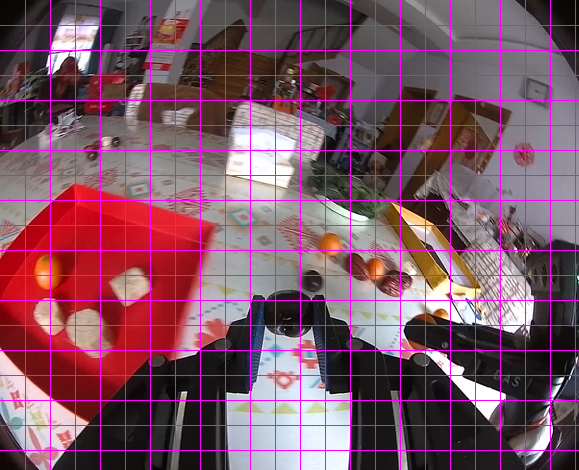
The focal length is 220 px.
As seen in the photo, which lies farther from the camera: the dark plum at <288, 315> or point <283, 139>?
Point <283, 139>.
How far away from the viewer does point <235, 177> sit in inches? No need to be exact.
17 inches.
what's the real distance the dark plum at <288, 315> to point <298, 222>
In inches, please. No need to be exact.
12 inches.
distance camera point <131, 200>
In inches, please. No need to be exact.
9 inches.
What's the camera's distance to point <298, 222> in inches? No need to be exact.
16 inches.
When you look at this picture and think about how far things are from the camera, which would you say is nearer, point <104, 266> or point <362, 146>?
Point <104, 266>.
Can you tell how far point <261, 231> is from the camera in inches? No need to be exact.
13 inches.
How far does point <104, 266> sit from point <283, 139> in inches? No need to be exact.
16 inches.
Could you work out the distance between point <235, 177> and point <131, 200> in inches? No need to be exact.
10 inches.
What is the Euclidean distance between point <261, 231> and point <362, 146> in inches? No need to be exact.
159 inches.
